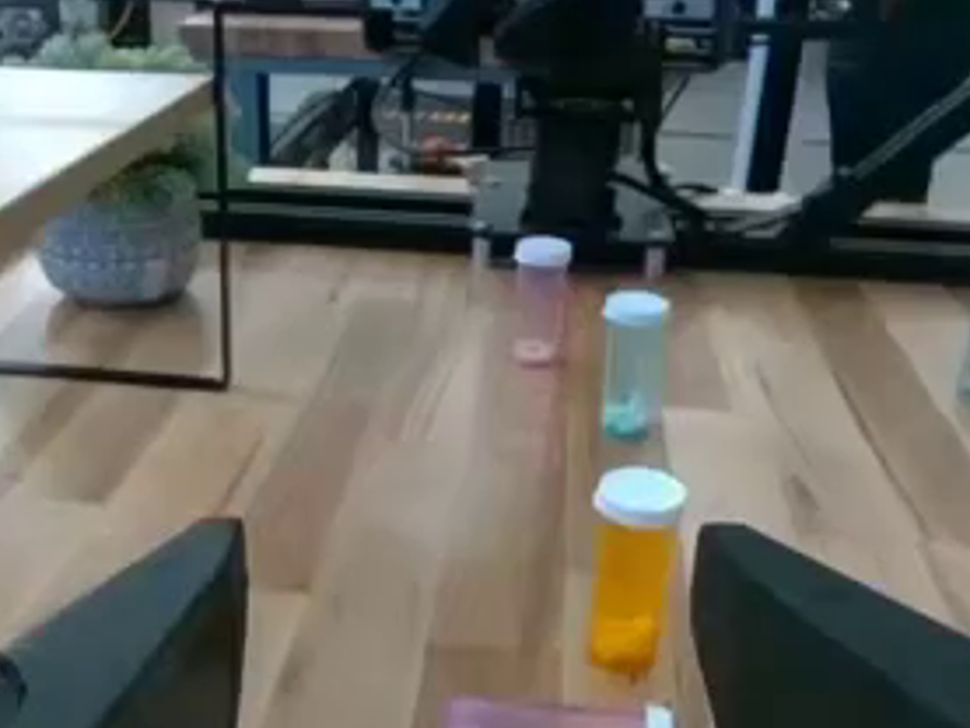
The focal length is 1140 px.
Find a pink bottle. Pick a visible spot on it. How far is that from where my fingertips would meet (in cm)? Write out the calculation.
Where the fingertips would meet: at (495, 579), depth ≈ 11.0 cm
Pink bottle: at (541, 253), depth ≈ 55.5 cm
Ahead = object depth − fingertip depth = 55.5 − 11.0 = 44.5 cm
Right of the fingertips ≈ 6.4 cm
Down from the fingertips ≈ -8.1 cm
Total distance = √(ahead² + right² + down²) = √(44.5² + 6.4² + (-8.1)²) = 45.7 cm
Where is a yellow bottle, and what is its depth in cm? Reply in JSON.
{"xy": [642, 495], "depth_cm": 34.3}
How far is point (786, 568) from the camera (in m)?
0.093
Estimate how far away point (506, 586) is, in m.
0.404
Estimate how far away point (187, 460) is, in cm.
48.3
